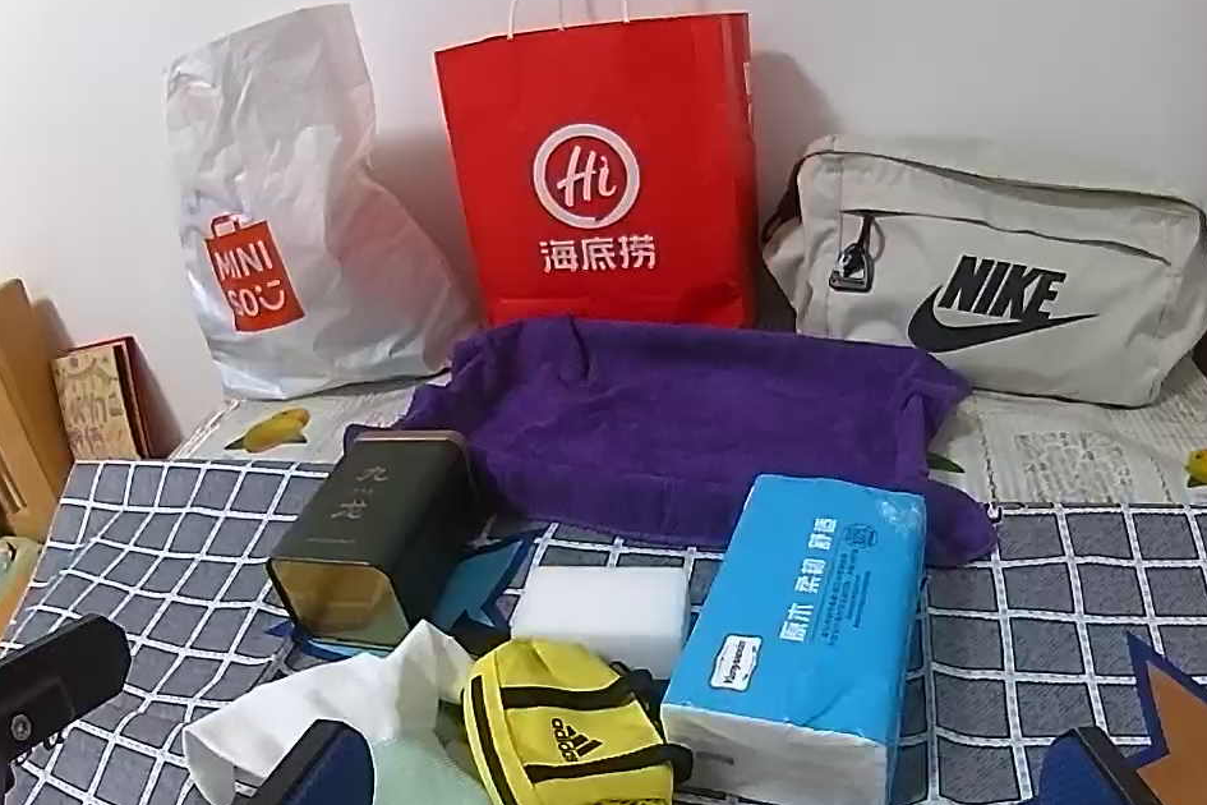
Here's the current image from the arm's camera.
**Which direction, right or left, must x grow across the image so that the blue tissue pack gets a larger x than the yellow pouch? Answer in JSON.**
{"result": "right"}

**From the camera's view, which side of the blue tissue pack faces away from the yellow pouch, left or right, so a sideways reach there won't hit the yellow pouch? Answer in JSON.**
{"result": "right"}

